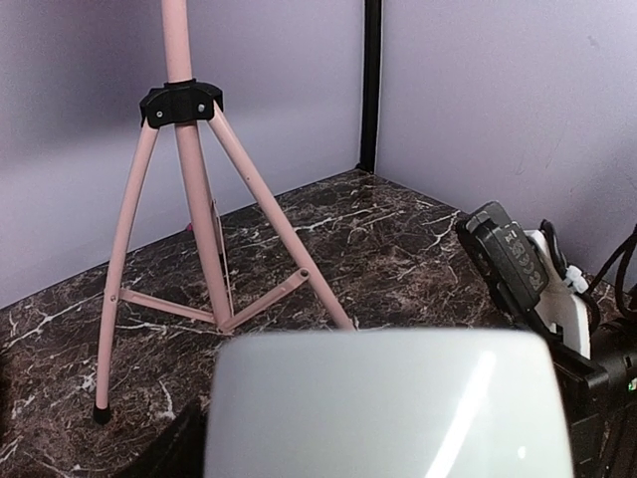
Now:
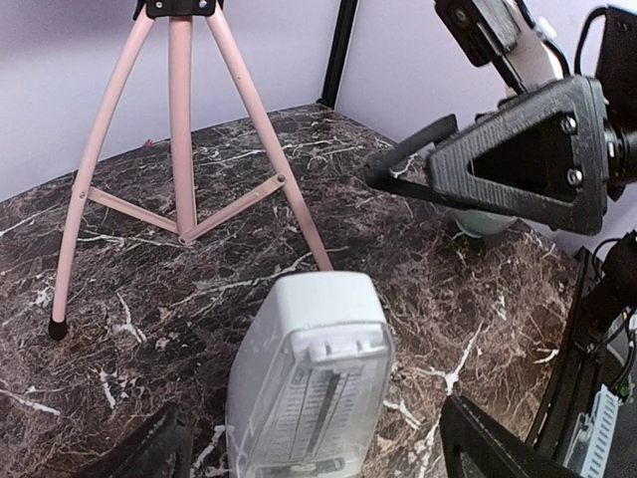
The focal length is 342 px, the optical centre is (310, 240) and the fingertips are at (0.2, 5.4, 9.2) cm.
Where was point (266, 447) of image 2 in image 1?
out of view
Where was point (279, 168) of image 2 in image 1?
[302, 262]
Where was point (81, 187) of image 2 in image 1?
[111, 293]
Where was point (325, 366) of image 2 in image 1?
out of view
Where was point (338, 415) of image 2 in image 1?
out of view
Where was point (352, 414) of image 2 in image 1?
out of view
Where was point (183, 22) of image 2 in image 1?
[187, 127]
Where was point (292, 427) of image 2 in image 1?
out of view
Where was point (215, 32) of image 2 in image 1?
[219, 134]
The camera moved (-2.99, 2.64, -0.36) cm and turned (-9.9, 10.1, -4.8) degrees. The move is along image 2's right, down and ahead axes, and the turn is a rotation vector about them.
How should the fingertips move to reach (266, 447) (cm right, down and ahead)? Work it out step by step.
Match in image 1: out of view, so can't triangulate
Estimated depth: about 15.4 cm
Right of the camera: about -2.3 cm
Down from the camera: about 10.7 cm
From the fingertips = (right, down, depth) - fingertips = (-2.3, 10.7, 15.4) - (0.2, 5.4, 9.2) = (-2.5, 5.3, 6.2) cm
Between the fingers? no
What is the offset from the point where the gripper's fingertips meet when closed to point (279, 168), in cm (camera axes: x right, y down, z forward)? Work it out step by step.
Match in image 1: (302, 262)
Lens distortion: small
With the camera's turn undone = (302, 262) rotated by (9.9, -10.1, 4.8) degrees = (241, 199)
Disparity in x = 241 - 279 = -38 px
Pixels from centre = 241 - 310 = -69 px
Depth = (focal length * move right - pixels from centre * move ahead) / disparity = (342 * (-2.99) - (-69) * (-0.36)) / (-38) = (-1022.58 - 24.84) / (-38) = -1047.42 / (-38) = 27.6 cm
Right of the camera = (x - centre x) * depth / focal length = (279 - 310) * 27.6 / 342 = -2.5 cm
Down from the camera = (y - centre y) * depth / focal length = (168 - 240) * 27.6 / 342 = -5.8 cm
From the fingertips = (right, down, depth) - fingertips = (-2.5, -5.8, 27.6) - (0.2, 5.4, 9.2) = (-2.7, -11.2, 18.4) cm
Between the fingers? no
